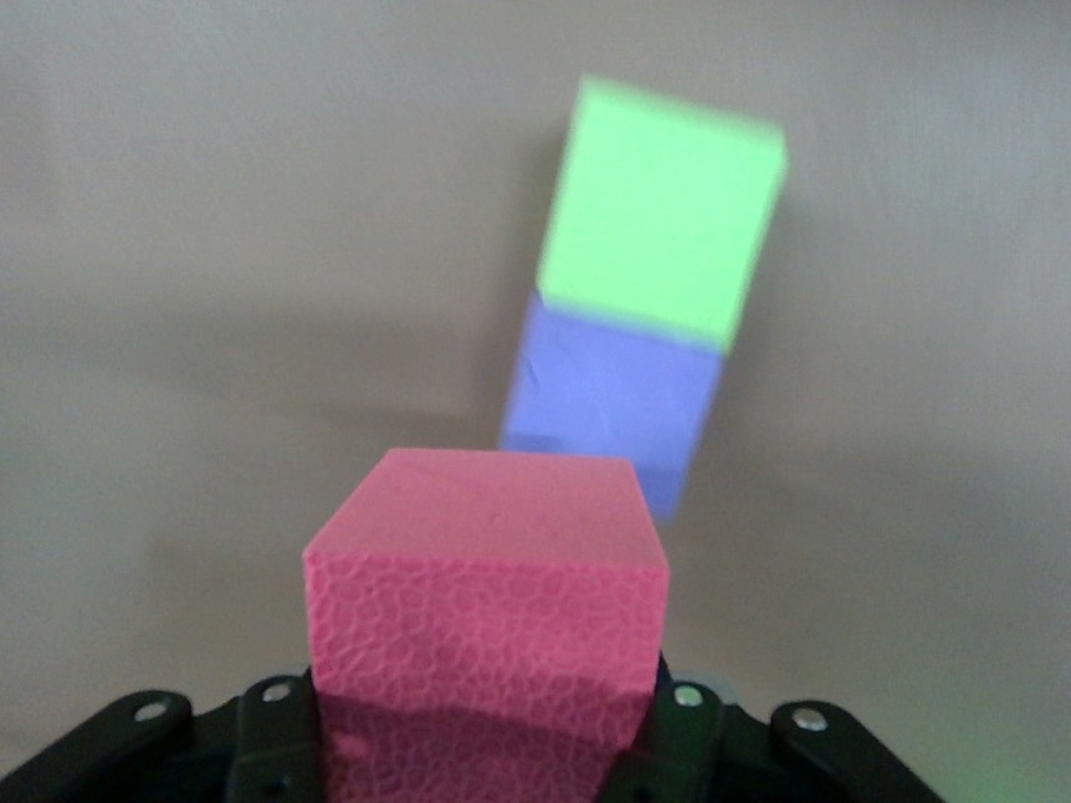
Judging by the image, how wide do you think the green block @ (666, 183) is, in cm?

6.3 centimeters or so.

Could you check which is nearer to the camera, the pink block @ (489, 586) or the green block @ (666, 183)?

The pink block, by the look of it.

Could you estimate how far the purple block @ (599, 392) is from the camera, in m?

About 0.207 meters.

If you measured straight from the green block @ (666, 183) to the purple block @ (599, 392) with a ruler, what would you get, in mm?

Approximately 66 millimeters.

